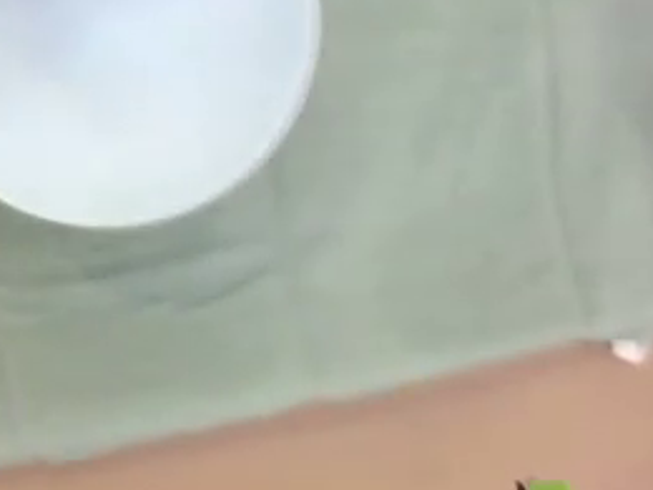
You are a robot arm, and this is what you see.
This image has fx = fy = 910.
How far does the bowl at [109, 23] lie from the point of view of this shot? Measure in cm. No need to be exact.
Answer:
Maybe 25 centimeters.
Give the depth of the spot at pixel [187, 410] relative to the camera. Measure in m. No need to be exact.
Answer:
Its depth is about 0.33 meters.
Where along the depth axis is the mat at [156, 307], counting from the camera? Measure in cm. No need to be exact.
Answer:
Roughly 32 centimeters.
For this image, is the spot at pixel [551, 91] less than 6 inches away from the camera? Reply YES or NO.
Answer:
NO
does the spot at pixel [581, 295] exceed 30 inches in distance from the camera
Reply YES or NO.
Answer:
NO
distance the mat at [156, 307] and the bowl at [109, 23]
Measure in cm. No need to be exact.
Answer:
roughly 11 centimeters
